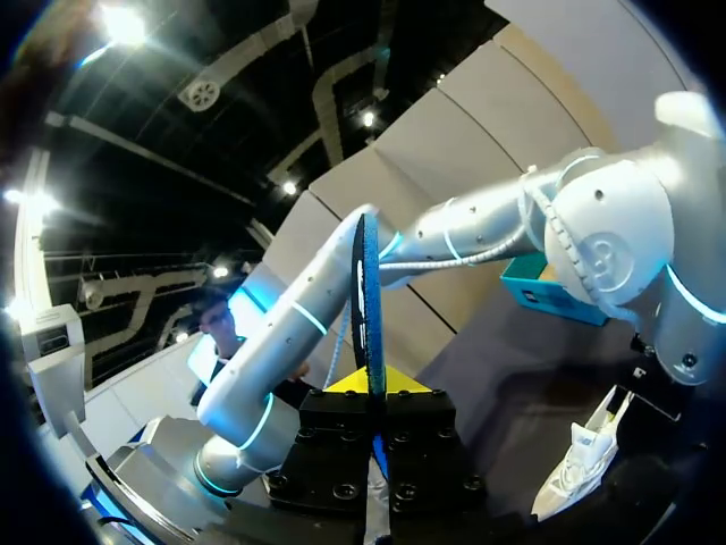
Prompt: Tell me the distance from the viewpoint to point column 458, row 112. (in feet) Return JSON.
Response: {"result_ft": 5.2}

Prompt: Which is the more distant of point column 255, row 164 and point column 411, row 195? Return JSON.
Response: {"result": "point column 255, row 164"}

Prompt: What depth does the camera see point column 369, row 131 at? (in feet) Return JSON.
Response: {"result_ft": 17.3}

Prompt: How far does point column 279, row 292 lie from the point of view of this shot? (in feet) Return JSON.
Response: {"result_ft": 6.3}

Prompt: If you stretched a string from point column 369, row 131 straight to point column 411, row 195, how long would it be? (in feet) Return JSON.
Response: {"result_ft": 15.3}

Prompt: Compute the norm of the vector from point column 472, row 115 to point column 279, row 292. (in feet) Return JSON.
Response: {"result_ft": 7.4}

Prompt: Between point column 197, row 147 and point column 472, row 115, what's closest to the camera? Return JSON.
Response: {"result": "point column 472, row 115"}

